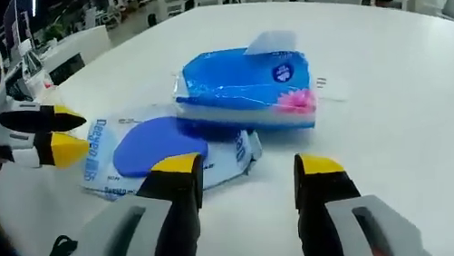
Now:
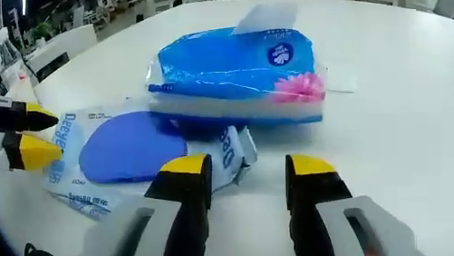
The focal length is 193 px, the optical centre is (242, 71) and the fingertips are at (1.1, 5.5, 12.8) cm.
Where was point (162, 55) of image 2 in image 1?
[186, 72]
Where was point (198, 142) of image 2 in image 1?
[215, 143]
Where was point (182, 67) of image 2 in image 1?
[203, 82]
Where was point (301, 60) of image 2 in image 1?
[299, 78]
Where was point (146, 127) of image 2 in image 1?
[171, 130]
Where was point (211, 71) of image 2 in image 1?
[227, 85]
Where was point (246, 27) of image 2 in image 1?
[256, 49]
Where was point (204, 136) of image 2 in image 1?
[221, 137]
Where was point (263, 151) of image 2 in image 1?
[268, 150]
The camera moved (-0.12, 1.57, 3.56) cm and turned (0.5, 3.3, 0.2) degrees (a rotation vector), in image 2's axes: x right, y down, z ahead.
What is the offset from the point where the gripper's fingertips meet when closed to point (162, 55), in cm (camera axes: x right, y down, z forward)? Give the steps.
In image 1: (186, 72)
Lens distortion: small
With the camera's turn undone = (186, 72) rotated by (-0.5, -3.3, -0.2) degrees = (174, 74)
Parallax in y = 74 - 55 = 19 px
Pixels from centre = 74 - 71 = 3 px
Depth = (focal length · move down - pixels from centre · move ahead) / parallax = (193 · 1.57 - 3 · 3.56) / 19 = (303.01 - 10.68) / 19 = 292.33 / 19 = 15.4 cm
Right of the camera ≈ -6.8 cm
Down from the camera ≈ -1.3 cm
From the fingertips = (right, down, depth) - fingertips = (-6.8, -1.3, 15.4) - (1.1, 5.5, 12.8) = (-7.9, -6.8, 2.6) cm
If I closed now, would that point be between the fingertips? no
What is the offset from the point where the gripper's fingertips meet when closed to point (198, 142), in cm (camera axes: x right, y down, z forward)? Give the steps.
In image 1: (215, 143)
Lens distortion: small
With the camera's turn undone = (215, 143) rotated by (-0.5, -3.3, -0.2) degrees = (204, 146)
Parallax in x = 204 - 198 = 6 px, too small to triangulate
Depth ≈ 14.0 cm
Right of the camera ≈ -3.5 cm
Down from the camera ≈ 5.6 cm
From the fingertips = (right, down, depth) - fingertips = (-3.5, 5.6, 14.0) - (1.1, 5.5, 12.8) = (-4.6, 0.1, 1.2) cm
If I closed now, would that point be between the fingertips? maybe
